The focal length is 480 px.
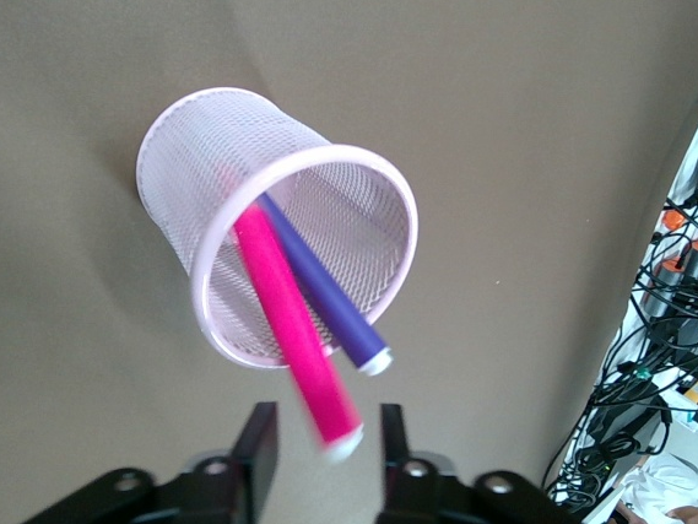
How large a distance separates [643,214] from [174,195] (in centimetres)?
56.8

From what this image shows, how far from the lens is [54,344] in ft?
0.77

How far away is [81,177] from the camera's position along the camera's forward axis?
205mm

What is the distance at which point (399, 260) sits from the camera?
0.20 meters

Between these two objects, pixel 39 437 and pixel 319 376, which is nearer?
pixel 319 376

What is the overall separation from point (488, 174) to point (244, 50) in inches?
8.30

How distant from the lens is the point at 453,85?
294mm

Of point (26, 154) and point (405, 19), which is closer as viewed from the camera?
point (26, 154)

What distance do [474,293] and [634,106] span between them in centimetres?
22.8

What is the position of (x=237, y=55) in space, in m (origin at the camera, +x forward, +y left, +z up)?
(0.215, 0.050, 0.093)

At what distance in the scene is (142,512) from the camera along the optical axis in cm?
10.7

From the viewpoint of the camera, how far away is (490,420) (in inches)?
23.91

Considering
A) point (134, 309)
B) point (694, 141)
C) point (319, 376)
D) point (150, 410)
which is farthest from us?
point (694, 141)

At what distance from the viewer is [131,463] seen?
30.2cm

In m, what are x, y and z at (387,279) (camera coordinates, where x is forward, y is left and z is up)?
(0.205, -0.016, -0.007)

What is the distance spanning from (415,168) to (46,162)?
20.5 centimetres

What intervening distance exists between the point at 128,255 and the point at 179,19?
0.11 metres

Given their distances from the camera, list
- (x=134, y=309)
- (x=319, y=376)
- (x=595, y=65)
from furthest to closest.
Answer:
(x=595, y=65) → (x=134, y=309) → (x=319, y=376)

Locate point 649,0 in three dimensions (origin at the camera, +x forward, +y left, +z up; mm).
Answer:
(361, -236, 205)

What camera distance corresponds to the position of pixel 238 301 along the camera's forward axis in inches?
8.22

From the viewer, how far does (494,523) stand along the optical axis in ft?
0.33

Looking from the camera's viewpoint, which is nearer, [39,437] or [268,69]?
[268,69]

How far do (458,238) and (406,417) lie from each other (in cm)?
20.5
